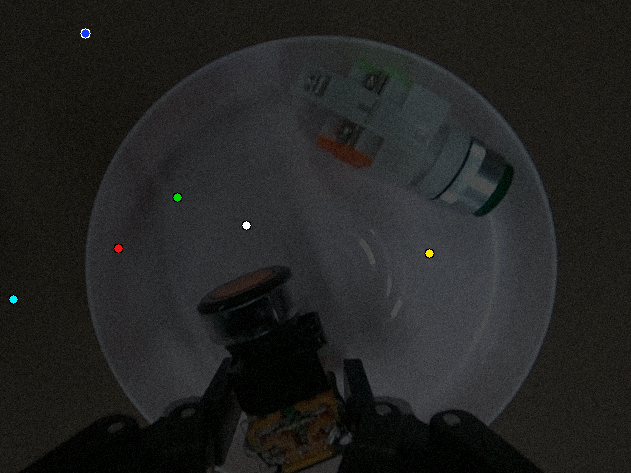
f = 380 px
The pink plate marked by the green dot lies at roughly sixteen centimetres from the camera.
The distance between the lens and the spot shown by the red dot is fifteen centimetres.
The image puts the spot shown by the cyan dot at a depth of seventeen centimetres.
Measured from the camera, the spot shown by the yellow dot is sixteen centimetres away.
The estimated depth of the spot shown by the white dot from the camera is sixteen centimetres.
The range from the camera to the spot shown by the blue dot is fifteen centimetres.
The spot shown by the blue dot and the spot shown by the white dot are ten centimetres apart.
